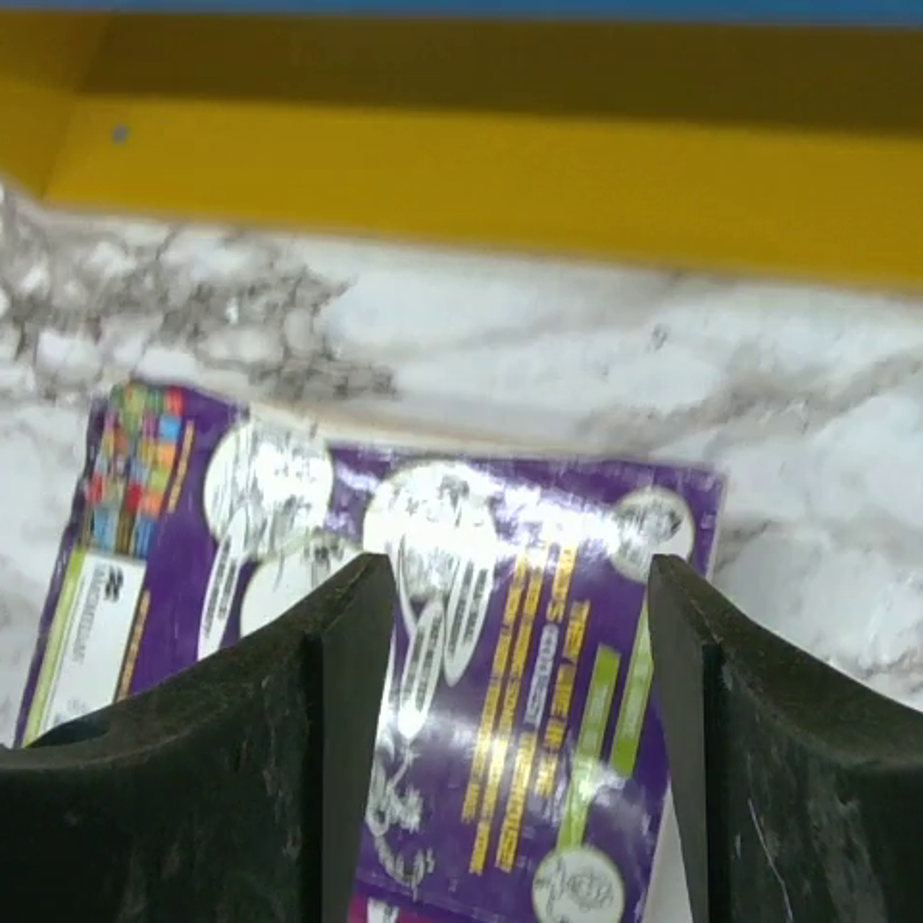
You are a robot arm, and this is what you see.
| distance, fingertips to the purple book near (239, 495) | 5.2 inches |
